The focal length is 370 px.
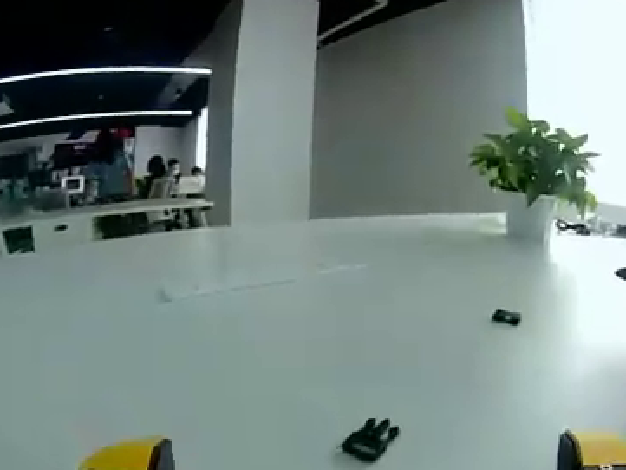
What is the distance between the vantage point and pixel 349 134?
359.4 cm

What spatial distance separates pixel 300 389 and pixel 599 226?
1.581 m

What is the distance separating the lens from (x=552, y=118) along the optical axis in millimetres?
2030

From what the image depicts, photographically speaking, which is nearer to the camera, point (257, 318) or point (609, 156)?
point (257, 318)

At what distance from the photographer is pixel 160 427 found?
16.7cm

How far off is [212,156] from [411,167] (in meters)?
1.727

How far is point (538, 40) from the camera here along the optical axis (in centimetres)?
200.0

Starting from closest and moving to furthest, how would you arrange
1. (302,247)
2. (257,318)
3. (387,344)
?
(387,344) < (257,318) < (302,247)

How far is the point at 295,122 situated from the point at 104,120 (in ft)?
11.141

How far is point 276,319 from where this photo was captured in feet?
1.076

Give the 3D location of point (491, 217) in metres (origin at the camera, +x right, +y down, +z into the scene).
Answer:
(0.713, -0.081, 1.355)

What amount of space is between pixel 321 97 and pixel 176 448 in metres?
4.102

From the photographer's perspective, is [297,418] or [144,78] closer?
[297,418]

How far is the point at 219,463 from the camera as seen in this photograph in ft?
0.475

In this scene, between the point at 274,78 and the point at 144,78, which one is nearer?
the point at 274,78

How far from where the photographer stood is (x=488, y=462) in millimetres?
137

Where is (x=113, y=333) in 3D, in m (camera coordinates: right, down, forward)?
(-0.177, 0.081, 0.280)

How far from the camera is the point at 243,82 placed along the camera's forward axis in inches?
109.97

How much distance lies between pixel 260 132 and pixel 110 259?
254.4 cm

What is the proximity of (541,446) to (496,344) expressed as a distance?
0.133 meters

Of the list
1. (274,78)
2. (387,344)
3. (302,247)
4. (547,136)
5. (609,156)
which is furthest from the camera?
(274,78)

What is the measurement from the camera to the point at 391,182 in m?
3.183

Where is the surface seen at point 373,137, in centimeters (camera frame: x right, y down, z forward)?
(54.8, -91.1, 331.6)
